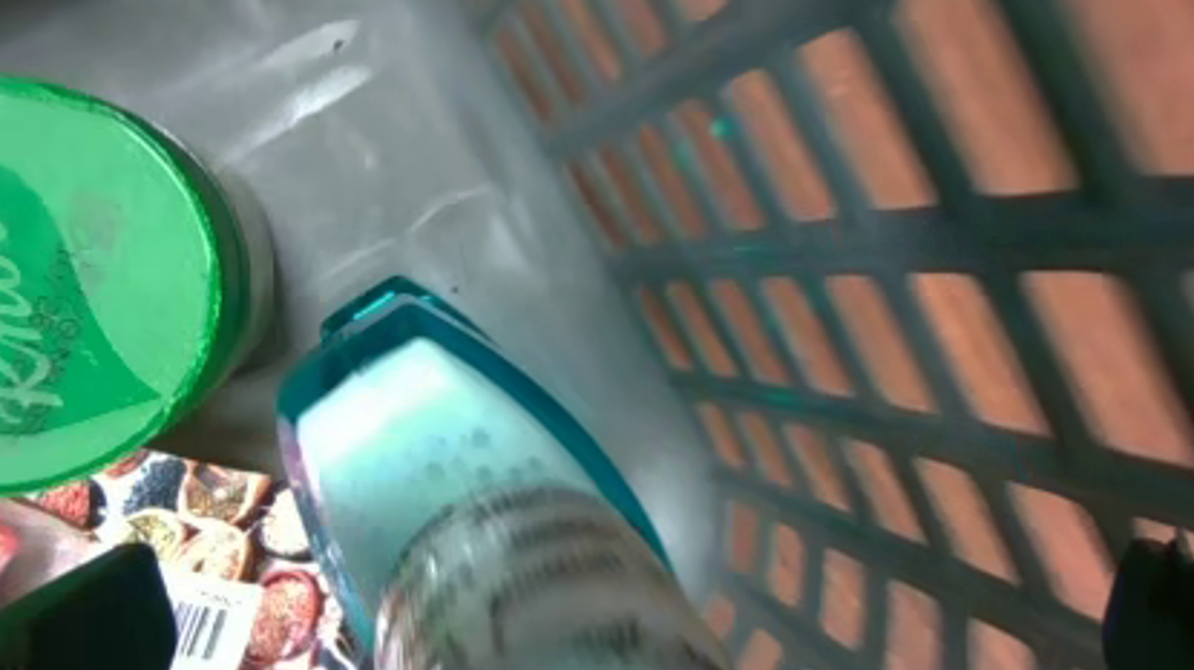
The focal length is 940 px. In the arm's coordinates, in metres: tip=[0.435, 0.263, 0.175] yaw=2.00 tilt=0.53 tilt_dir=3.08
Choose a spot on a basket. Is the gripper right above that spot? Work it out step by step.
Basket: pixel (933, 93)
Where the gripper would land: (633, 593)
Error right in the image ≈ 0.034 m
Error up in the image ≈ 0.054 m
Image right, in the arm's axes = (cos(yaw), sin(yaw)) = (cos(2.00), sin(2.00)) = (-0.416, 0.909)
Image up, in the arm's axes = (-sin(yaw), cos(yaw)) = (-0.909, -0.416)
Move = error right * image right + error up * image up = 0.034 * (-0.416, 0.909) + 0.054 * (-0.909, -0.416) = (-0.063, 0.008) m
Target = tip + move = (0.435, 0.263) + (-0.063, 0.008) = (0.372, 0.271) m
Length of the move = sqrt((-0.063)^2 + 0.008^2) = 0.064 m
Lined up (within 0.02 m)? 0.064 >= 0.02, so no
